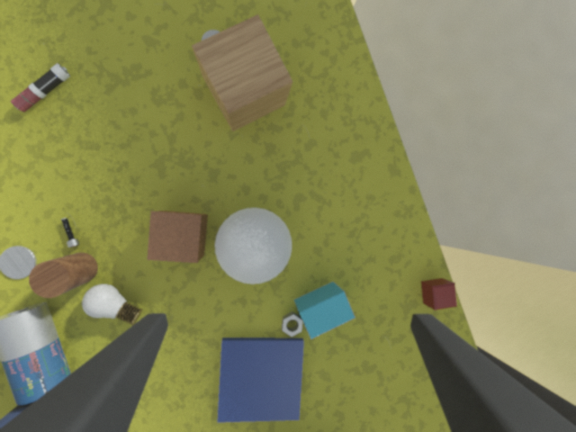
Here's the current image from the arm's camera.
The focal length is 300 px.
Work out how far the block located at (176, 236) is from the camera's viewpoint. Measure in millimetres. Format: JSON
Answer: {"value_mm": 214}
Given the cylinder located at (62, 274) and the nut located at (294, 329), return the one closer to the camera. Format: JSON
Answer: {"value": "cylinder"}
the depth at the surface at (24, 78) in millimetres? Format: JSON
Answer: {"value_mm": 230}
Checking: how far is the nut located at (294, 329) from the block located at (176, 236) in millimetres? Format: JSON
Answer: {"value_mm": 125}
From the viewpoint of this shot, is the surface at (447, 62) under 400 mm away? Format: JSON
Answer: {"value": false}
